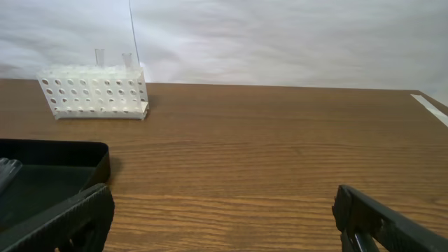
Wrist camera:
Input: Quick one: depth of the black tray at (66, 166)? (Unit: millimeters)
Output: About 339 millimetres from the camera.
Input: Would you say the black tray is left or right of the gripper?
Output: That's left.
